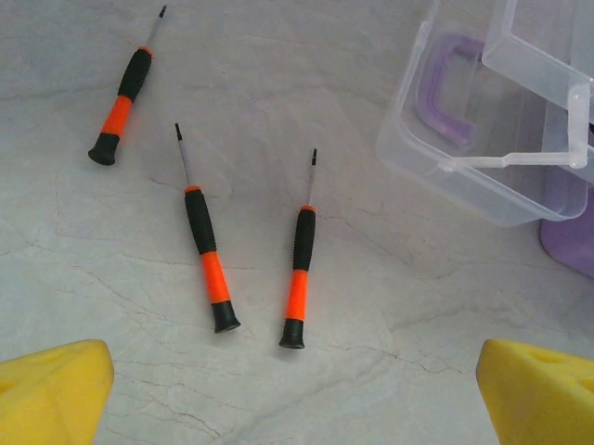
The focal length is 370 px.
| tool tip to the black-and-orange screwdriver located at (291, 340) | 0.132 metres |
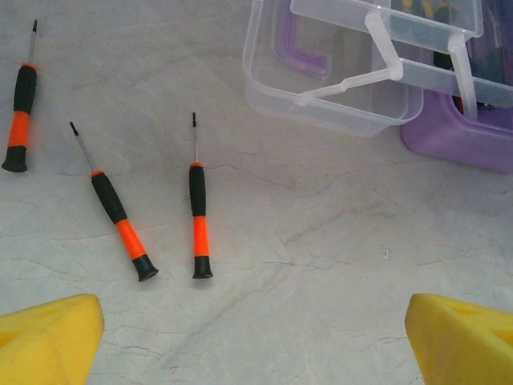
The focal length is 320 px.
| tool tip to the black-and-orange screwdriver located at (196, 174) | 0.183 metres |
